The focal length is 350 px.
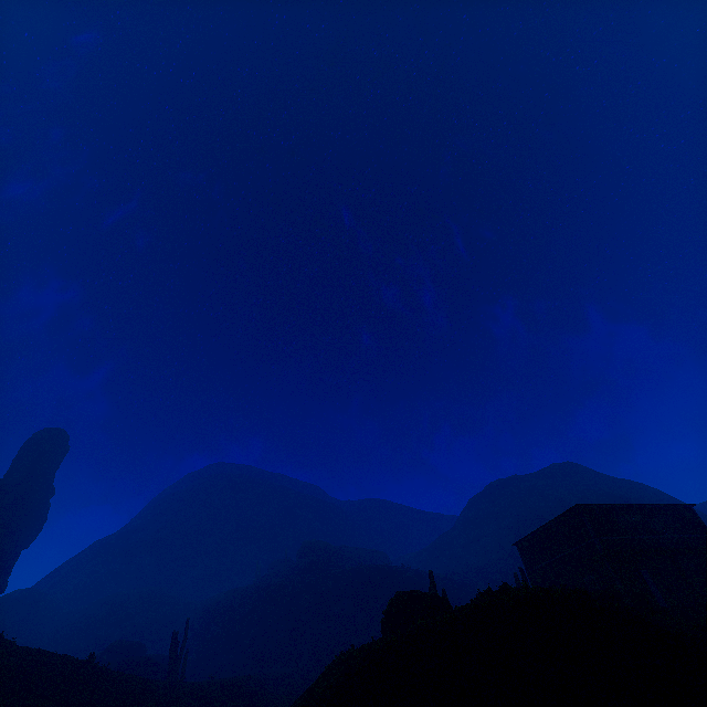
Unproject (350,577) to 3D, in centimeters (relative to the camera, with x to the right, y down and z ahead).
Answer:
(-38, 3089, 4881)

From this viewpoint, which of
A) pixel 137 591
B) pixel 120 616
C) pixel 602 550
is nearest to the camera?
pixel 602 550

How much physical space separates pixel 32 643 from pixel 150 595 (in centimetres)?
1457

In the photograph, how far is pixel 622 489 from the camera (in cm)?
5906

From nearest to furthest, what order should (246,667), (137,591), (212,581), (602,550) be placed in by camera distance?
(602,550), (246,667), (137,591), (212,581)

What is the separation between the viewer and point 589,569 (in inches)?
906

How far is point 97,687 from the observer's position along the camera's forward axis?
22.9 meters

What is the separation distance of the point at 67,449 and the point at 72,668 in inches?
1867

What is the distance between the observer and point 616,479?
62.9 m

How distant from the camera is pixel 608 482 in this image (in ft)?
206

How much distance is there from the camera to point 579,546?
23859 millimetres

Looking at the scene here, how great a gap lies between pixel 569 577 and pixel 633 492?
4716cm

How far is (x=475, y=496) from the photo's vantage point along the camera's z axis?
7819 centimetres

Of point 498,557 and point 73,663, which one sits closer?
point 73,663

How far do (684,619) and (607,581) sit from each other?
7.52 m

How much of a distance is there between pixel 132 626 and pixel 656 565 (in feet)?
214

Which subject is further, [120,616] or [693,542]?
[120,616]

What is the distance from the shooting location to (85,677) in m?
23.0

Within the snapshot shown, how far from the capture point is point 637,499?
54625 millimetres

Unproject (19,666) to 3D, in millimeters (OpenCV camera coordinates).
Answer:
(-19792, 18549, 20938)

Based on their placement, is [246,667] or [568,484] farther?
[568,484]

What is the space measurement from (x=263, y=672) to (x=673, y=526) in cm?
3984

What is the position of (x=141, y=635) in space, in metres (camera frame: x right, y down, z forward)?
(-30.71, 40.97, 51.31)
